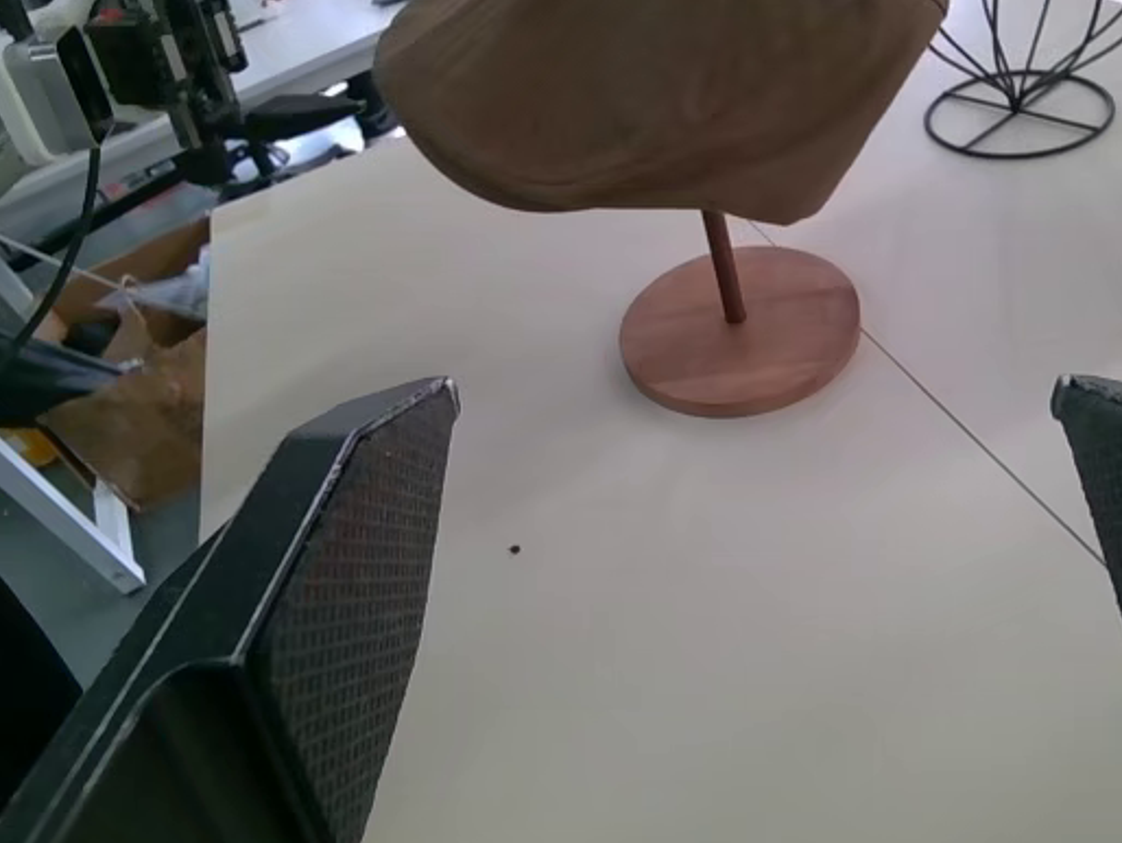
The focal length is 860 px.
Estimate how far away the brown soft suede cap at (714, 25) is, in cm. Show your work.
Real span ≈ 21.8 cm
Edges: (405, 10), (930, 37)
Span in the image = √((930 - 405)² + (37 - 10)²) = 526 px
Distance = focal length × real span / span in the image = 860 × 21.8 / 526 = 35.6 cm
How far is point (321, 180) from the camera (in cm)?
84.9
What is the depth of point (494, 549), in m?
0.439
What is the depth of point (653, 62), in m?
0.332
